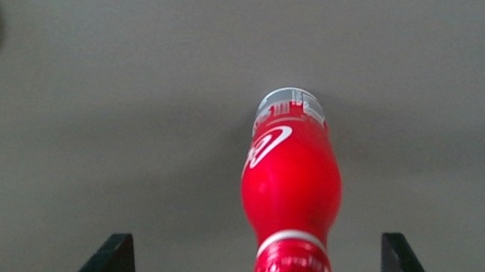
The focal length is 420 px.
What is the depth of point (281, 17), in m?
0.281
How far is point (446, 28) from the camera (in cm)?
28.2
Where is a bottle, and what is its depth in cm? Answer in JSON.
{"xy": [290, 181], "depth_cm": 17.7}
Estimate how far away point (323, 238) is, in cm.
16.0
